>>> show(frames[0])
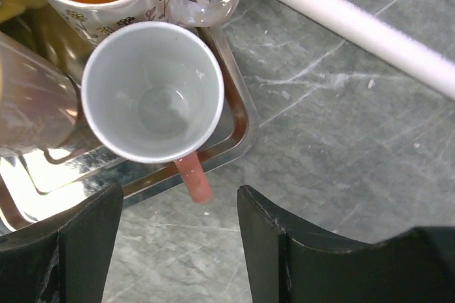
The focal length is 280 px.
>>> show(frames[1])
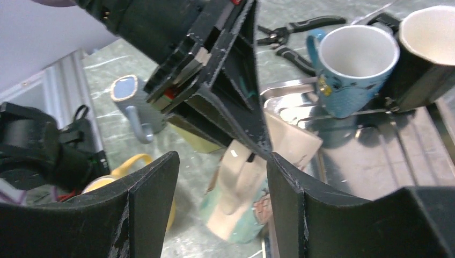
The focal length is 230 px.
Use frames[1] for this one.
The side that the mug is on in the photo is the right.
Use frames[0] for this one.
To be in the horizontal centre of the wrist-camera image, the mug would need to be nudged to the right.
